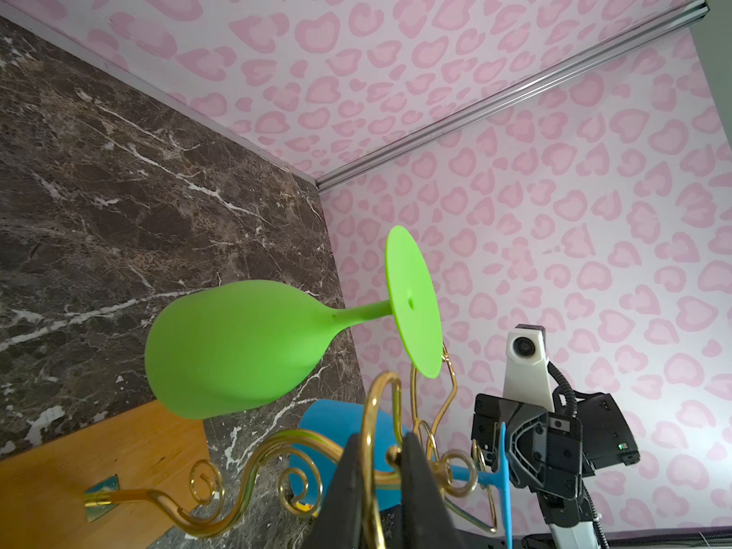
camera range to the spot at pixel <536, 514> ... 29.1 in
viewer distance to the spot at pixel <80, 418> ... 11.9 in
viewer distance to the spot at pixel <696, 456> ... 24.6 in
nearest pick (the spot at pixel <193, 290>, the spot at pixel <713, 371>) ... the spot at pixel <193, 290>
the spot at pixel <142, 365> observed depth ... 14.2 in
